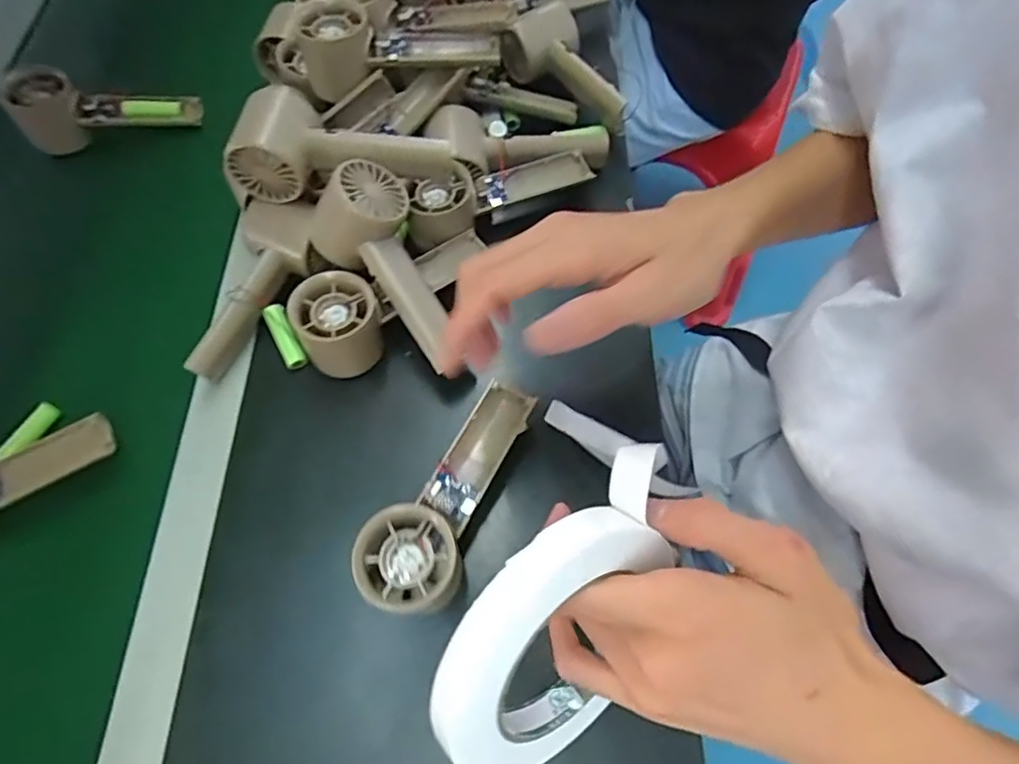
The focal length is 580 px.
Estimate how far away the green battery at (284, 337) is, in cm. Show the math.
Edge pixels: (269, 304), (299, 369)
Actual span ≈ 5.3 cm
Span in pixels = √((299 - 269)² + (369 - 304)²) = 72 px
Depth = focal length × actual span / span in pixels = 580 × 5.3 / 72 = 42.7 cm
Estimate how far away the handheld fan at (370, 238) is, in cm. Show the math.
Edge pixels: (345, 161), (440, 371)
Actual span ≈ 16.4 cm
Span in pixels = √((440 - 345)² + (371 - 161)²) = 230 px
Depth = focal length × actual span / span in pixels = 580 × 16.4 / 230 = 41.4 cm
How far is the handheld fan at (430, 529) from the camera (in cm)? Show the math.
Edge pixels: (492, 379), (392, 613)
Actual span ≈ 15.6 cm
Span in pixels = √((492 - 392)² + (613 - 379)²) = 254 px
Depth = focal length × actual span / span in pixels = 580 × 15.6 / 254 = 35.6 cm
